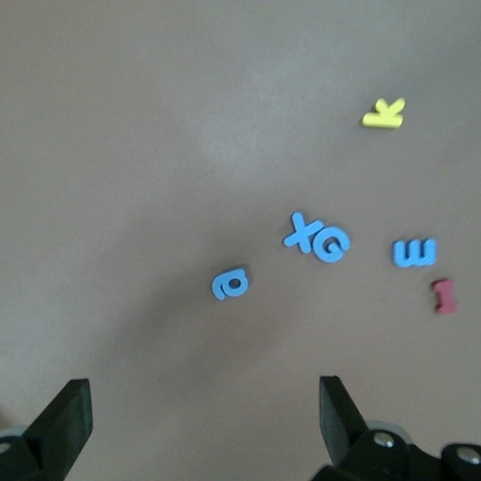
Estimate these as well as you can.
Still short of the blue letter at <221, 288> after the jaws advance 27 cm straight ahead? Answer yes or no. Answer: no
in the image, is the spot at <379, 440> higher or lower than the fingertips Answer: lower
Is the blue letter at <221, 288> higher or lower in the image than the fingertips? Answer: higher
